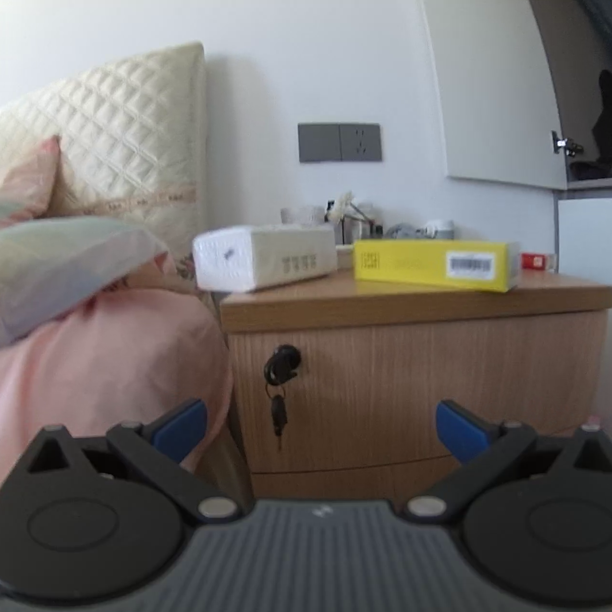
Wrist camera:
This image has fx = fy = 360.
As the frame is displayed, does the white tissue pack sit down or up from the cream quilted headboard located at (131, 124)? Down
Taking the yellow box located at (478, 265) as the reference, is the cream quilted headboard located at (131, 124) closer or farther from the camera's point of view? Farther
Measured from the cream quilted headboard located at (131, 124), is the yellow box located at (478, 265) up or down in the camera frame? Down
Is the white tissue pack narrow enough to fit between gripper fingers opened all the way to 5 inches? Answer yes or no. Yes
